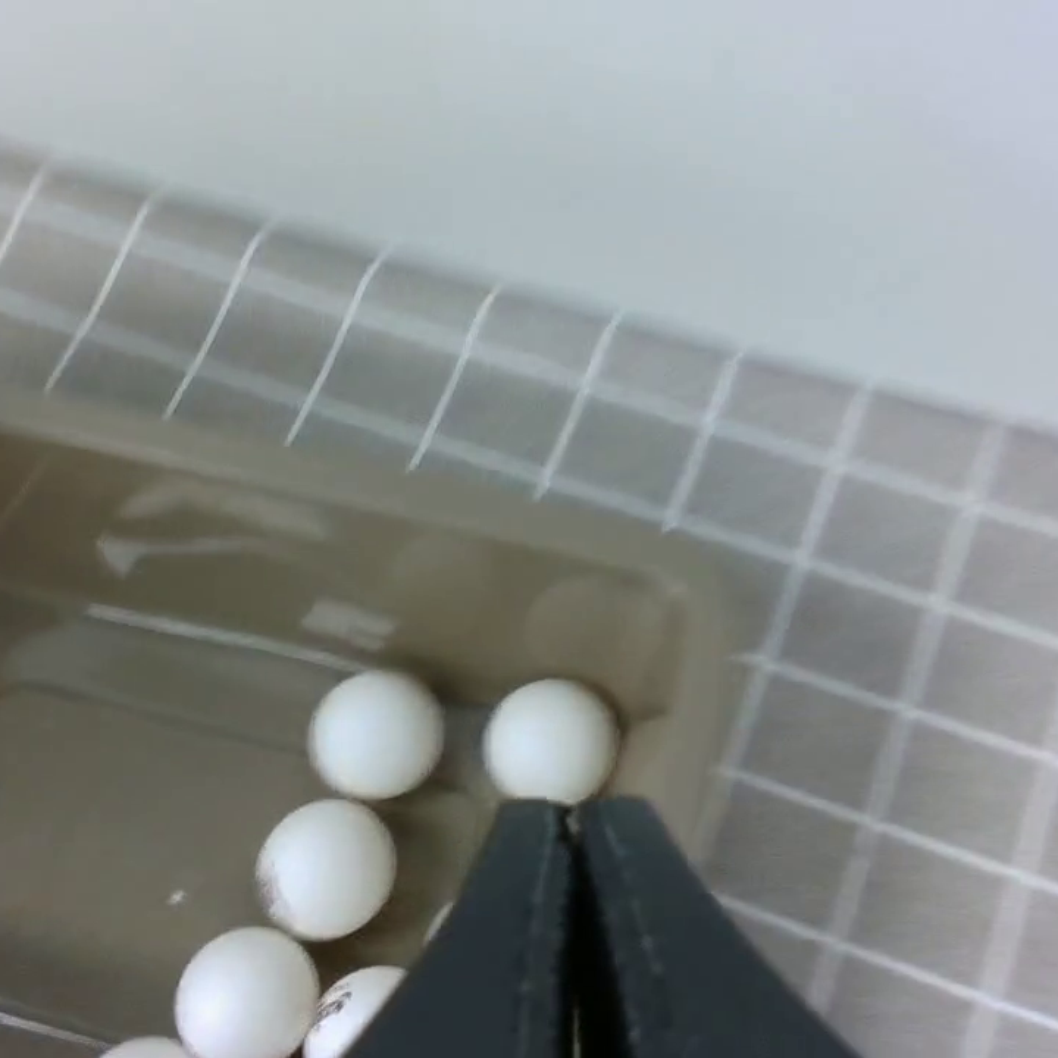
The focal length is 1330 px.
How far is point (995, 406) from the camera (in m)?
0.461
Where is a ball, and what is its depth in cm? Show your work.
Position in the image: (247, 982)
Edges: (177, 992), (318, 992)
Size in pixels = 318 - 177 = 141 px
Physical size ≈ 3.9 cm
Depth = focal length · physical size / size in pixels = 1330 · 3.9 / 141 = 36.8 cm
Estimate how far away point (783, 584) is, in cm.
44.9
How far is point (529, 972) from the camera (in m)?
0.086
